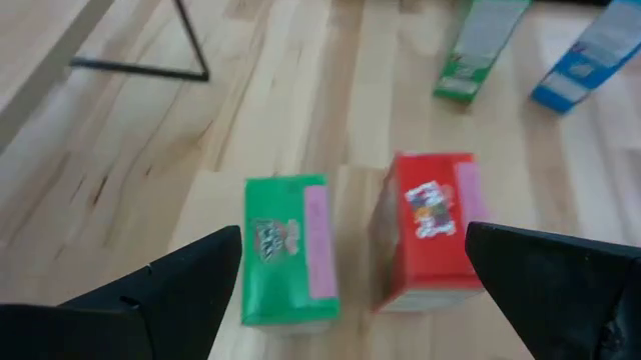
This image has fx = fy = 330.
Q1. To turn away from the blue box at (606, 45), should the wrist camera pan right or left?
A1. left

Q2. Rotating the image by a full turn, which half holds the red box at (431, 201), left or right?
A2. right

